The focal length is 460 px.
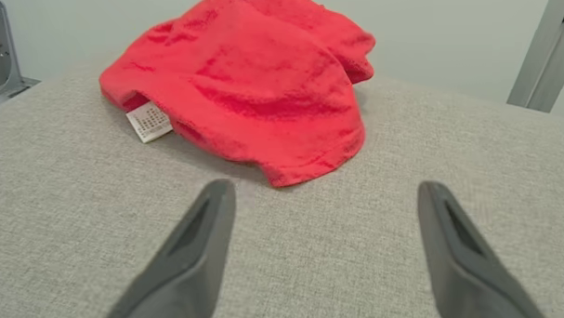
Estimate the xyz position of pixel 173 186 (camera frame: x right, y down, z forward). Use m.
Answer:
(-0.066, 0.017, 0.281)

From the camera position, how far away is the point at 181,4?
813 mm

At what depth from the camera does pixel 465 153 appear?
34.1 centimetres

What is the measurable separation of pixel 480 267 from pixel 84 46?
964mm

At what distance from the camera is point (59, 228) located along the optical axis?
0.247 meters

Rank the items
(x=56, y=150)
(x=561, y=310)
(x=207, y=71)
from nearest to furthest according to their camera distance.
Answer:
(x=561, y=310), (x=56, y=150), (x=207, y=71)

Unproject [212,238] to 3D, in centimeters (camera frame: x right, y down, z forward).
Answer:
(-1.3, 1.5, 8.7)

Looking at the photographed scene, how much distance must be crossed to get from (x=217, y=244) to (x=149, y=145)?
241mm

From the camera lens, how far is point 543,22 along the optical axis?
67.1 centimetres

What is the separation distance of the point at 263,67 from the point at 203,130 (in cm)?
8.0

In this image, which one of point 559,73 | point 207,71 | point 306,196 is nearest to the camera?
point 306,196

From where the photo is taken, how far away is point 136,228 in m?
0.250

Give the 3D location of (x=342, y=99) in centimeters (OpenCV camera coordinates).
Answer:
(4.3, -4.2, 32.5)

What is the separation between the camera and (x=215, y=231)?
0.290 feet

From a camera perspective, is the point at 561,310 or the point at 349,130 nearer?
the point at 561,310

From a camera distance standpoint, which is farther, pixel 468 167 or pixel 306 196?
pixel 468 167

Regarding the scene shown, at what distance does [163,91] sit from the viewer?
0.301 metres

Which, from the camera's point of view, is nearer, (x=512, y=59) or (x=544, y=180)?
(x=544, y=180)

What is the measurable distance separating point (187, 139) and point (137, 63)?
0.096m

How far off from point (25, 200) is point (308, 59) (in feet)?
0.655

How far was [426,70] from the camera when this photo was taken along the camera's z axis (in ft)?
2.480

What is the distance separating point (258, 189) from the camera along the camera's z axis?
0.926ft

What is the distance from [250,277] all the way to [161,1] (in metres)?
0.709
